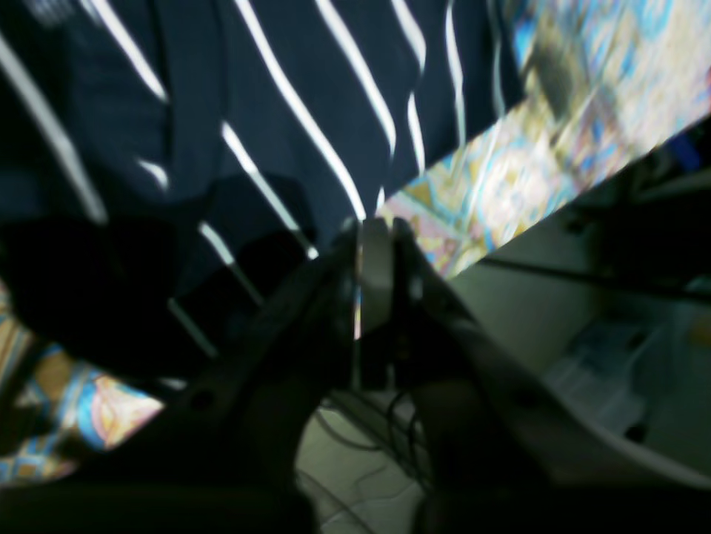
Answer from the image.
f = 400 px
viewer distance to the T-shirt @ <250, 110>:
16.5 centimeters
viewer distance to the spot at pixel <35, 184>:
13.6 centimeters
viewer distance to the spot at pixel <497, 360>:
6.9 centimeters
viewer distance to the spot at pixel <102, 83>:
14.0 centimeters
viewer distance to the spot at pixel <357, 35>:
18.1 centimeters
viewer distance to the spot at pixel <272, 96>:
16.8 centimeters
